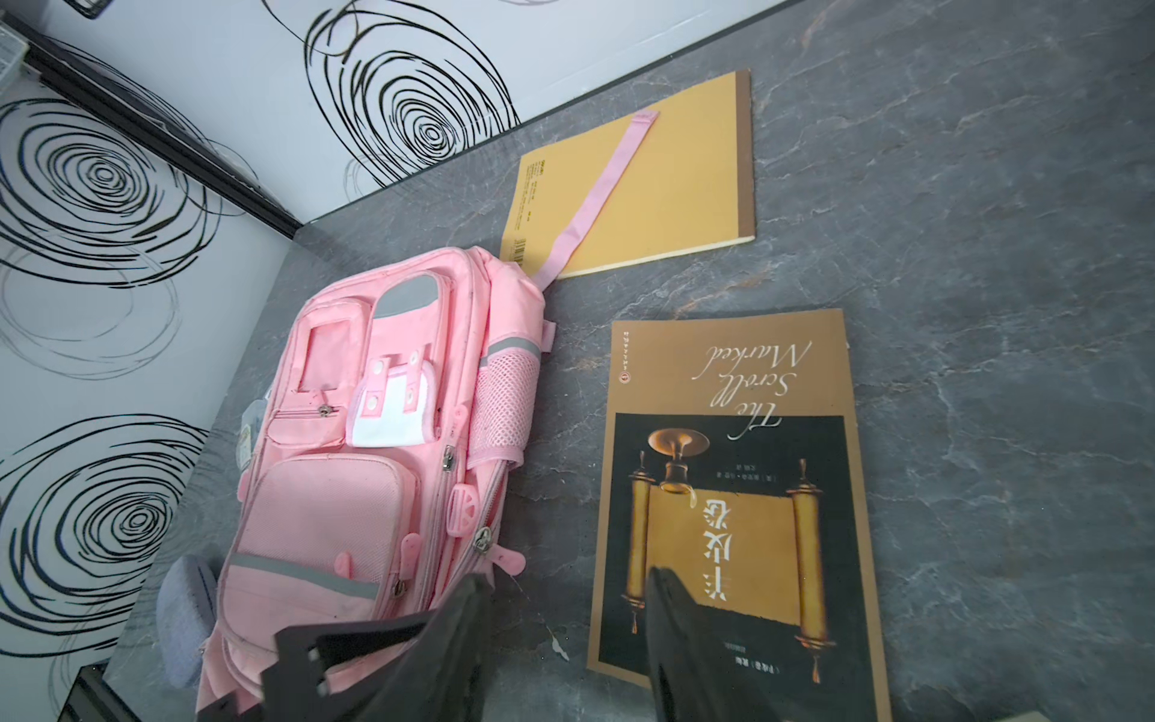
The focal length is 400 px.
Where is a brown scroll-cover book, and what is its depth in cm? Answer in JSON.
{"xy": [731, 467], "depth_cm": 24.3}
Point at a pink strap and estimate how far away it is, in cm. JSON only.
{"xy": [643, 118], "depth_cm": 40.5}
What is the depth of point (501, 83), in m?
0.535
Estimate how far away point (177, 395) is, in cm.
68.1
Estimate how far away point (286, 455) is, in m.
0.412
